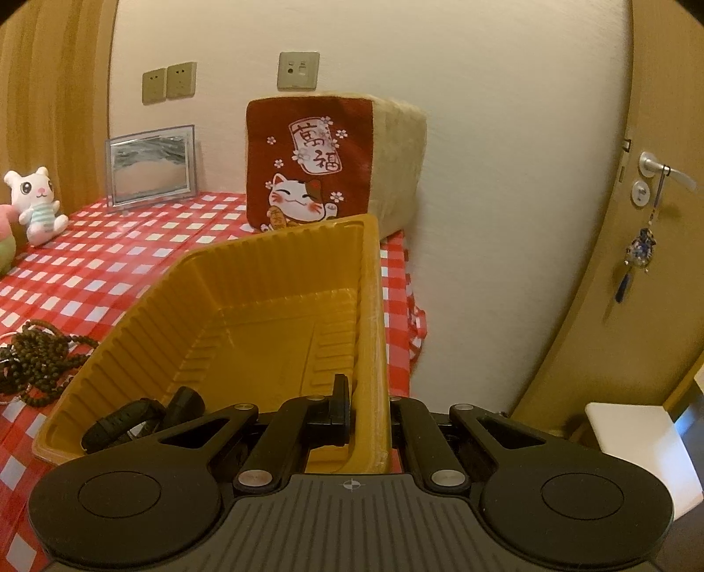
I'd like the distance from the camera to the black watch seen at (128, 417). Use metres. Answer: 0.15 m.
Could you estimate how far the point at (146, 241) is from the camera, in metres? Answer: 0.47 m.
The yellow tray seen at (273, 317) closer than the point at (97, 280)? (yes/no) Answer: Yes.
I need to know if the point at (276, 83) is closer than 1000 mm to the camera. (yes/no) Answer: Yes.
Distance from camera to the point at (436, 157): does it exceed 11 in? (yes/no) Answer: Yes.
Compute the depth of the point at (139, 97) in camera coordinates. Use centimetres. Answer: 58 cm.
